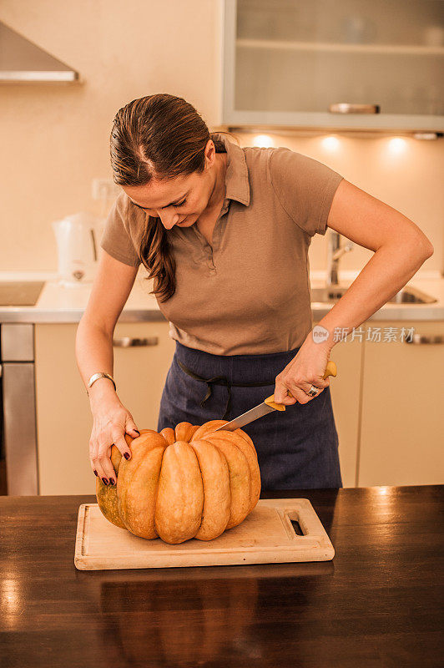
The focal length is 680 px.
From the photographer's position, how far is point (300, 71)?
2.36 meters

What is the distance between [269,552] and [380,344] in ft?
4.69

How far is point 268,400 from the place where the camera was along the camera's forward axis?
1082 mm

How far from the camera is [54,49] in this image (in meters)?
2.50

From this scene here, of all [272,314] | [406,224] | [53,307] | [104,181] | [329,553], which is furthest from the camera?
[104,181]

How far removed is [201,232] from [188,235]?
28 millimetres

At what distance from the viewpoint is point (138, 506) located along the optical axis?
0.88 metres

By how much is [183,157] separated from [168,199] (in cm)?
7

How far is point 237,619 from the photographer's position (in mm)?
776

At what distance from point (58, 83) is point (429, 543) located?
2134mm

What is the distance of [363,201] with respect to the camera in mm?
1154

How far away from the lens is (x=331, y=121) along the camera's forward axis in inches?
92.1

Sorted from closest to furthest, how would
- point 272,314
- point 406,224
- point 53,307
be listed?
point 406,224 → point 272,314 → point 53,307

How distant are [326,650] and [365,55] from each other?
7.02 ft

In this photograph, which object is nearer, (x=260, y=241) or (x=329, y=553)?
(x=329, y=553)

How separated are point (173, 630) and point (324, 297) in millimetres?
1926

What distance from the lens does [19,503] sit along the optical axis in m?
1.07

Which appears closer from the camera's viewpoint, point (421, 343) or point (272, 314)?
point (272, 314)

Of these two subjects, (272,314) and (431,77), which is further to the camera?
(431,77)

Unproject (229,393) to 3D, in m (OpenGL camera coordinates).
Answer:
(0.02, -0.12, -1.38)

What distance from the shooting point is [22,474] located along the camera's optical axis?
7.30ft

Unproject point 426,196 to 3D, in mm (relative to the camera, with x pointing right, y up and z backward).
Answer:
(826, 554, -2746)

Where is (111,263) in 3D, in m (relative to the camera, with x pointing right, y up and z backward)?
(-0.22, 0.14, -1.33)
